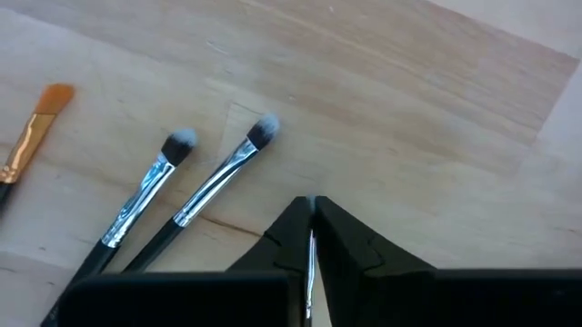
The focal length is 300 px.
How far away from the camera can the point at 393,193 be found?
109mm

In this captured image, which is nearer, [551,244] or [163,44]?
[163,44]

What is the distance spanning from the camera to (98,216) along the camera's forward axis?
0.112 metres

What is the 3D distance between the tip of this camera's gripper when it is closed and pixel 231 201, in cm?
3.2

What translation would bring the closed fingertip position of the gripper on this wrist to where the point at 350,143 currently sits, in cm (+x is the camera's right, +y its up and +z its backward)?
(1.1, 2.4, 0.5)

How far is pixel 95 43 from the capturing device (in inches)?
3.70

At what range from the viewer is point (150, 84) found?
0.098 metres

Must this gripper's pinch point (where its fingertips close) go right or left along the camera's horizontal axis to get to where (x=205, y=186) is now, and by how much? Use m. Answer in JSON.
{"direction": "left", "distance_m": 0.040}

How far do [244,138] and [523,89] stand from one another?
9.6 centimetres

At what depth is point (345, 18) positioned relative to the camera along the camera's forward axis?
0.301 feet

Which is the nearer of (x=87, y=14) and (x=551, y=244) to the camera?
(x=87, y=14)

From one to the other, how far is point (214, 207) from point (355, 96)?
0.212 ft

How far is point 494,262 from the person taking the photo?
0.118m

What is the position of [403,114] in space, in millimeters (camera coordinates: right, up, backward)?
(39, 16, -101)

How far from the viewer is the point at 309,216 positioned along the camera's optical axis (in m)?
0.089

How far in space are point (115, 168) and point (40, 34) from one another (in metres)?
0.048

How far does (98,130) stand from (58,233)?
47 mm

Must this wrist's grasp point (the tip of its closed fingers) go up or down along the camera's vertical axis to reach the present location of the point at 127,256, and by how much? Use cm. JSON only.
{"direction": "down", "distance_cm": 1.9}

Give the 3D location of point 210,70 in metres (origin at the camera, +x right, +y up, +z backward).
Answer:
(-0.026, 0.030, -0.096)

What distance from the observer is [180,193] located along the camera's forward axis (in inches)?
4.25

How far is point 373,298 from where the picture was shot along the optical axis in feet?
0.184

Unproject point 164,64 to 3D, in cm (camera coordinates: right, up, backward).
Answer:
(-4.1, 3.2, -9.6)

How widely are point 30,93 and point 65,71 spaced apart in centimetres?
1.5
